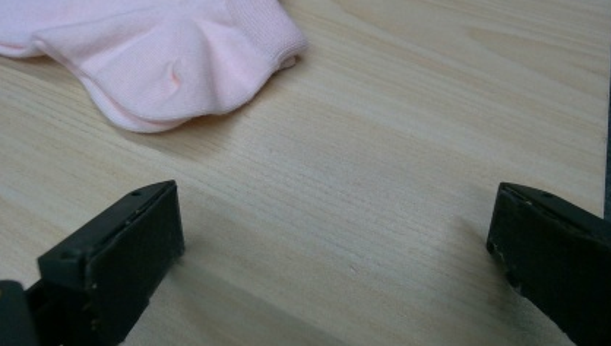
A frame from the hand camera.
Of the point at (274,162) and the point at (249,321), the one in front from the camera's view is the point at (249,321).
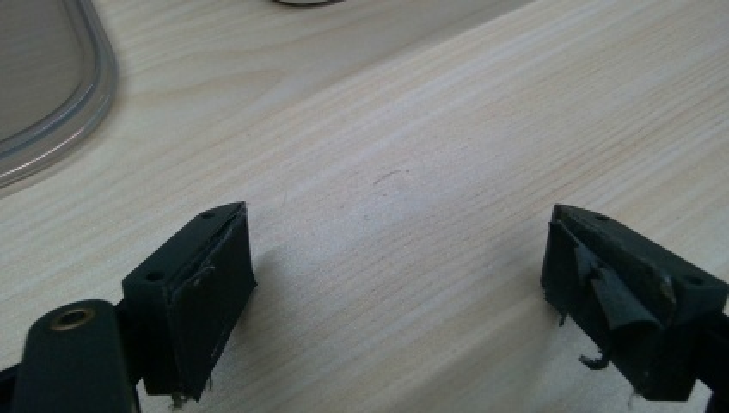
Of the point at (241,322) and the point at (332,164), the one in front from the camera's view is the point at (241,322).
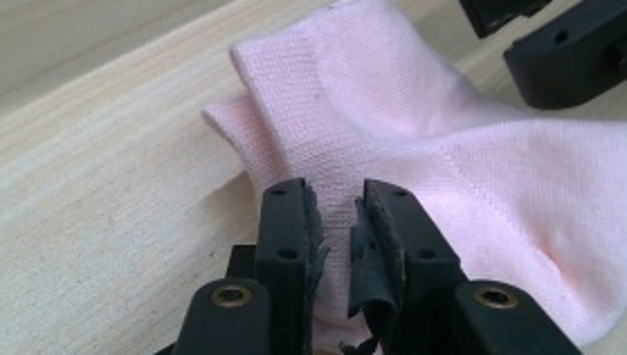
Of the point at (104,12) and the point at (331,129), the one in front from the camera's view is the point at (331,129).
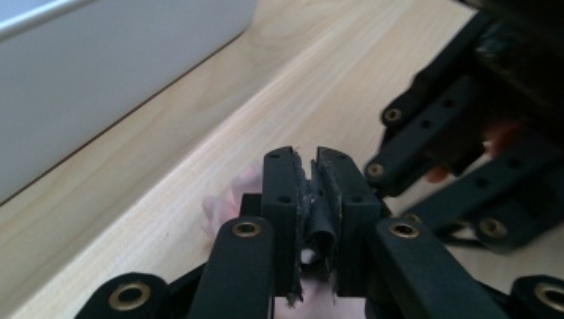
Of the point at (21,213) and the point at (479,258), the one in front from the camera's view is the point at (21,213).
